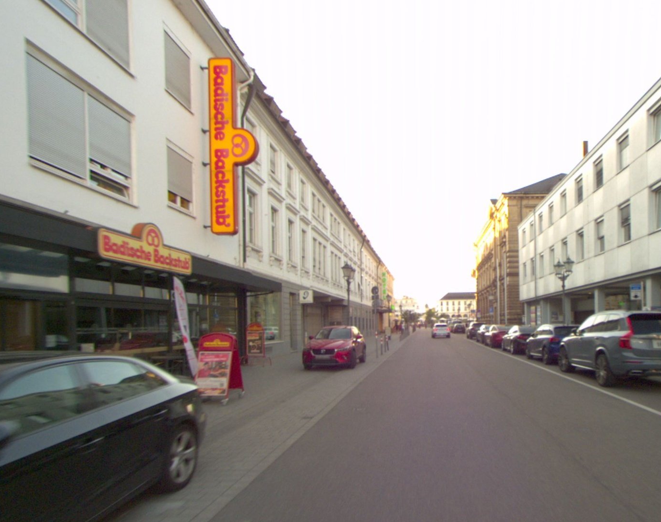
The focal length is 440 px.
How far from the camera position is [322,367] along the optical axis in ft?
48.4

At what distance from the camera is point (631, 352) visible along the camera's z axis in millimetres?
7724

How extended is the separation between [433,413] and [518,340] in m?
12.8

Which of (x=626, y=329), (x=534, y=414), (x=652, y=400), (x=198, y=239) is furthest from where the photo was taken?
(x=198, y=239)

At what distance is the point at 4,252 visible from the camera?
7.72 metres

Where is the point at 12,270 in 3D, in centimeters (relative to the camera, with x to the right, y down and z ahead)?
(-541, 28, 915)

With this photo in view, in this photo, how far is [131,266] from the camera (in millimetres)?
9395

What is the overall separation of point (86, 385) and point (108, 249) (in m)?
5.54

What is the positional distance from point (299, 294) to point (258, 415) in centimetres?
1694

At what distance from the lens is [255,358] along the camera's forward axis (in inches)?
741

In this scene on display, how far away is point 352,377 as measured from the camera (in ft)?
44.4

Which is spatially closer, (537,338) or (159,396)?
(159,396)

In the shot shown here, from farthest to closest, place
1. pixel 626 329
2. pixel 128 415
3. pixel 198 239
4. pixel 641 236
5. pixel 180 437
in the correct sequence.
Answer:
pixel 641 236, pixel 198 239, pixel 626 329, pixel 180 437, pixel 128 415

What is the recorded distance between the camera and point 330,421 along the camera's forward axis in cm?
743

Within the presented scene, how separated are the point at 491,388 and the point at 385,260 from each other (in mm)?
59772

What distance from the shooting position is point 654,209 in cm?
1741

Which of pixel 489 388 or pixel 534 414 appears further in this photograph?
pixel 489 388

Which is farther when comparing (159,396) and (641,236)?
(641,236)

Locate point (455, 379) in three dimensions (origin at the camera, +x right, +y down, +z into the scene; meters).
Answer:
(3.54, 3.31, 11.60)

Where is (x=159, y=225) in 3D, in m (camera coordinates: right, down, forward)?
(-4.42, -0.84, 13.45)

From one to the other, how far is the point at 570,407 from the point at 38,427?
7.64 m

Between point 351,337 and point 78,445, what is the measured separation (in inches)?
524

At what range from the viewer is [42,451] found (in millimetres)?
3290
